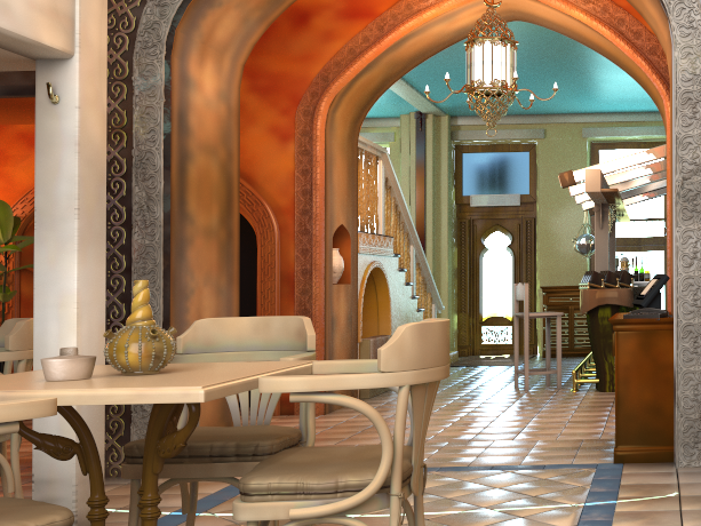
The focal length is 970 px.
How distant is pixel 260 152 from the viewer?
1093 centimetres

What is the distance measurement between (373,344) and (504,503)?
6.39 m

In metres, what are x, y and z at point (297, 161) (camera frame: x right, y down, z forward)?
(-0.51, -1.05, 10.79)

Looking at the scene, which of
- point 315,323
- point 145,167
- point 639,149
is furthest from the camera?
point 639,149

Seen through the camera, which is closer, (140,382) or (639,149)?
(140,382)

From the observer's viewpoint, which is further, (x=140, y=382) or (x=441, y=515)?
(x=441, y=515)

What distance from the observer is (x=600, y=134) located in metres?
17.4

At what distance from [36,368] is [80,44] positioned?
162 centimetres

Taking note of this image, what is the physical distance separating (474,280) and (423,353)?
1495 centimetres

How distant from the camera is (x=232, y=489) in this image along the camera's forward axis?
6.88 metres

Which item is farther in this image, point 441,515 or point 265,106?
point 265,106

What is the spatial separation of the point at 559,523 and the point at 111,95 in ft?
15.1

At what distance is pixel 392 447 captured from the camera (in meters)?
3.42

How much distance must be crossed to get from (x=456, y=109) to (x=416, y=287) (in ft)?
13.3

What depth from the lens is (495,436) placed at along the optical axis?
840cm

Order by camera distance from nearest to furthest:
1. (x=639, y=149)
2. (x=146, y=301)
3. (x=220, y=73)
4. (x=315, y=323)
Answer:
1. (x=146, y=301)
2. (x=220, y=73)
3. (x=315, y=323)
4. (x=639, y=149)

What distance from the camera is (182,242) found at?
7.82 m

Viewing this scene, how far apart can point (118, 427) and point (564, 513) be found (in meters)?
3.61

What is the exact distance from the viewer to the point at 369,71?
35.9 feet

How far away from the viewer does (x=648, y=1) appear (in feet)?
23.3

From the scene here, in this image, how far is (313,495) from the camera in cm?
347

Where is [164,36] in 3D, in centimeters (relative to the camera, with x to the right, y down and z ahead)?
(-126, -160, 760)

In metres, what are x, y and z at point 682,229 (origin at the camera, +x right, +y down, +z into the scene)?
(2.23, -0.24, 6.45)
